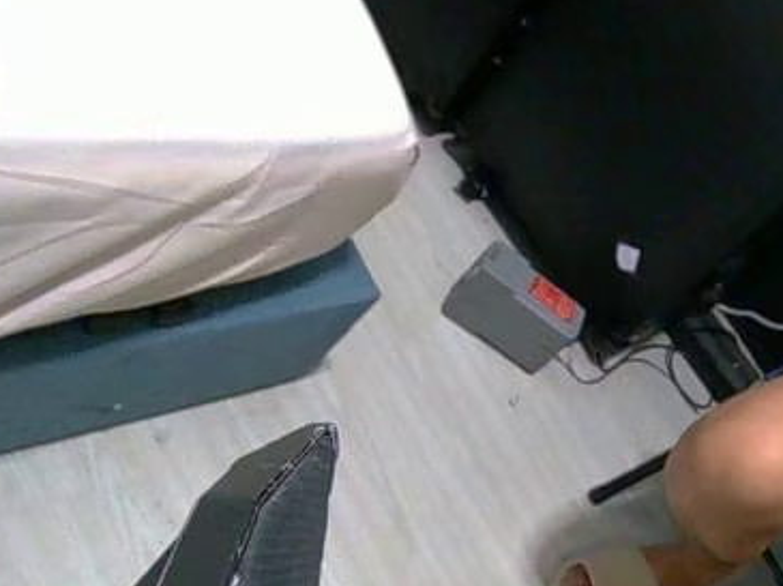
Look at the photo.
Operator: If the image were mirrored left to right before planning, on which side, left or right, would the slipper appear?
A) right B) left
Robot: B
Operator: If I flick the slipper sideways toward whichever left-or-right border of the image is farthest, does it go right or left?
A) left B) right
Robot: A
